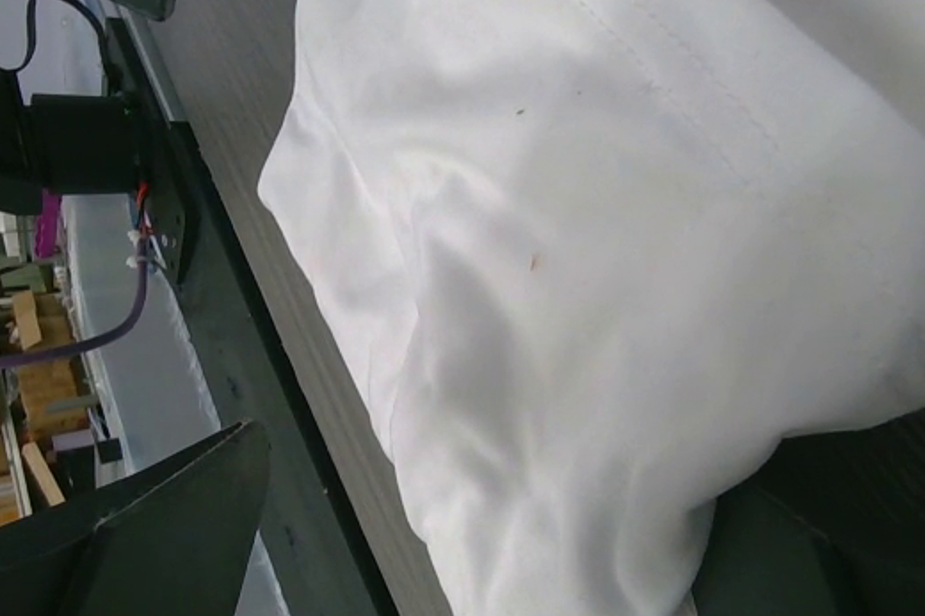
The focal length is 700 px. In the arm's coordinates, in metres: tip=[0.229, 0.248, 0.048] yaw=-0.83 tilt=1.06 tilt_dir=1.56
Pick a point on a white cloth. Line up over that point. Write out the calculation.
White cloth: pixel (623, 237)
Spot straight below the gripper: (513, 428)
Offset right in the image ≈ 0.031 m
Offset up in the image ≈ 0.045 m
Image right, in the arm's axes = (cos(yaw), sin(yaw)) = (cos(-0.83), sin(-0.83)) = (0.675, -0.738)
Image up, in the arm's axes = (-sin(yaw), cos(yaw)) = (0.738, 0.675)
Move = offset right · image right + offset up · image up = 0.031 · (0.675, -0.738) + 0.045 · (0.738, 0.675) = (0.054, 0.007) m
New position = tip + move = (0.229, 0.248) + (0.054, 0.007) = (0.283, 0.255) m
Distance to move = √(0.054² + 0.007²) = 0.054 m
Lined up already (within 0.02 m)? 0.054 ≥ 0.02, so no
